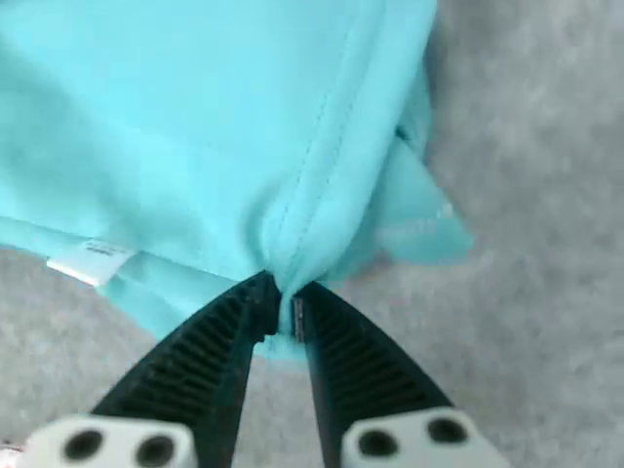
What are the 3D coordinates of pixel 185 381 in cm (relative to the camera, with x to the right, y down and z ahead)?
(-2.5, 3.1, 9.0)

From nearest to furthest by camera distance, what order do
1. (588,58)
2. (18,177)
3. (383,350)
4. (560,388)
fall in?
(383,350)
(588,58)
(18,177)
(560,388)

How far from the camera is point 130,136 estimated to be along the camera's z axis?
0.150 m

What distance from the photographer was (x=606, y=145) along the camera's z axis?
0.138 m

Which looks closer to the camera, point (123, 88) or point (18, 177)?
point (123, 88)

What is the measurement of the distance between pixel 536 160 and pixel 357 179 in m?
0.060

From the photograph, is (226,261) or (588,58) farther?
(226,261)

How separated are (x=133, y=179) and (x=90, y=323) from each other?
84 millimetres

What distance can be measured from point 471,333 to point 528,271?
36 millimetres

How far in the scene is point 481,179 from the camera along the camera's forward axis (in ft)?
0.485

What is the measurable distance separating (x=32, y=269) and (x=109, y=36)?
4.39 inches

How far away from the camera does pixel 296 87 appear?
13.1 cm

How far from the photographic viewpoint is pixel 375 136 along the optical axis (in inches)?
4.98

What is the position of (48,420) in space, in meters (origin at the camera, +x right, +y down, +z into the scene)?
(-0.143, 0.106, 0.245)

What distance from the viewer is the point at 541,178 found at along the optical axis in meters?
0.146

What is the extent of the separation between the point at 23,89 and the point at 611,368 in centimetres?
24.8

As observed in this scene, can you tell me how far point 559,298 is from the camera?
0.170m

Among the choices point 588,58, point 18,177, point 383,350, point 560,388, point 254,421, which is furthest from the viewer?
point 254,421

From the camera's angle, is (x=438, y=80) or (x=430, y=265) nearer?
(x=438, y=80)

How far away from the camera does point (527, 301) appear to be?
0.172m

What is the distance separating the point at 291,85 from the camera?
13.1 cm

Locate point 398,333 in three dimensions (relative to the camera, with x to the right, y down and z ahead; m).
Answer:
(0.039, 0.045, 0.188)

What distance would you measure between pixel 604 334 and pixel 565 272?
3.8cm
